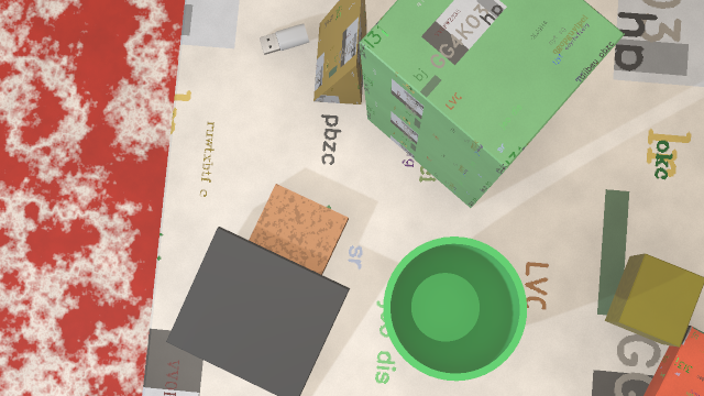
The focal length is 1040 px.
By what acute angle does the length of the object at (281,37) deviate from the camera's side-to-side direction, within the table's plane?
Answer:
approximately 17 degrees
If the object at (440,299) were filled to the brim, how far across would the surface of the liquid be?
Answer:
approximately 75 mm
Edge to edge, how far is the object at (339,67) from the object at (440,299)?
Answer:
approximately 110 mm
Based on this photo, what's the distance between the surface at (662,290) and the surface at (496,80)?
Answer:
approximately 234 mm
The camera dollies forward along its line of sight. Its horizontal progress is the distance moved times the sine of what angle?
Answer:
approximately 6 degrees
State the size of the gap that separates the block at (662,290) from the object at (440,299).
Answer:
approximately 69 mm
